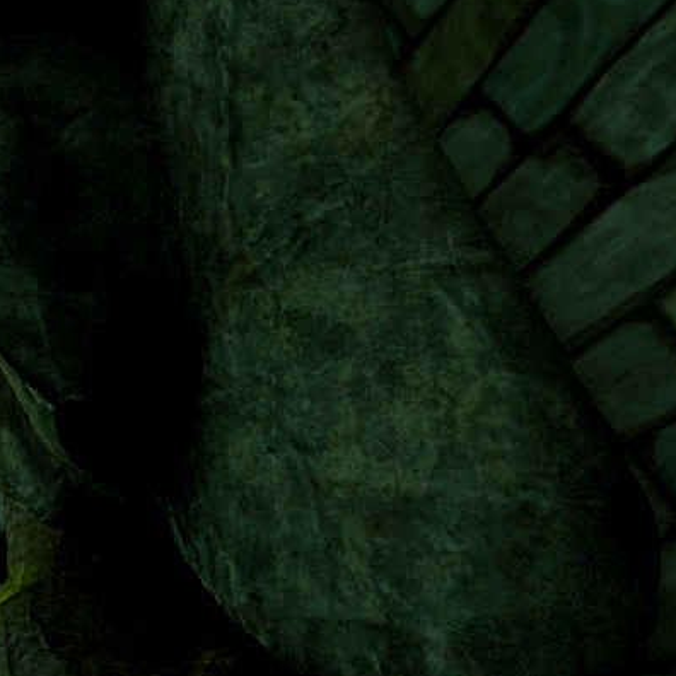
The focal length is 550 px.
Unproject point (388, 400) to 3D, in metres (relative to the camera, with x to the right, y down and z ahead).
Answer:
(0.26, 0.34, 2.83)

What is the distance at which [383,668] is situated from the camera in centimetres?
278

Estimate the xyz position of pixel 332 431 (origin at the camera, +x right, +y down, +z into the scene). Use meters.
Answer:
(-0.03, 0.52, 2.99)

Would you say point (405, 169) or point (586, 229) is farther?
point (405, 169)

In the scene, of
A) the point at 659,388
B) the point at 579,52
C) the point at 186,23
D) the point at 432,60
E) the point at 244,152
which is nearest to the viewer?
the point at 659,388

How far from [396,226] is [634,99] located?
1152 millimetres

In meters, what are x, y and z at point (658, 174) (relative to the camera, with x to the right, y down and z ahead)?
(1.28, -0.64, 2.24)

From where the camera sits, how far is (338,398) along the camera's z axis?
299cm

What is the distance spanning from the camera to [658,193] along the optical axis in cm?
224

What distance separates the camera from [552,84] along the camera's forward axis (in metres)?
2.50

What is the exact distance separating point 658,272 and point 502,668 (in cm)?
193

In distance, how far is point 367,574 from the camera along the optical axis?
279cm

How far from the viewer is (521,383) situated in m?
2.52

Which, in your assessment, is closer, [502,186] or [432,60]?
[502,186]

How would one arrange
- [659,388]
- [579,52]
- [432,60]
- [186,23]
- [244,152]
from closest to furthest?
[659,388], [579,52], [432,60], [244,152], [186,23]

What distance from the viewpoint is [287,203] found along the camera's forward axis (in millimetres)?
3239

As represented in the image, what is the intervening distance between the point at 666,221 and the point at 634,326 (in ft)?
1.43

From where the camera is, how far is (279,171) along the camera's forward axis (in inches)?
128

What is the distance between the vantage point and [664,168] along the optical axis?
7.30 ft

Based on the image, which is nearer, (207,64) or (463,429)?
(463,429)

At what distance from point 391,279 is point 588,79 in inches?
47.8

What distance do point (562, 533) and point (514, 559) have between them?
0.25m

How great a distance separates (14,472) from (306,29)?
4013 mm
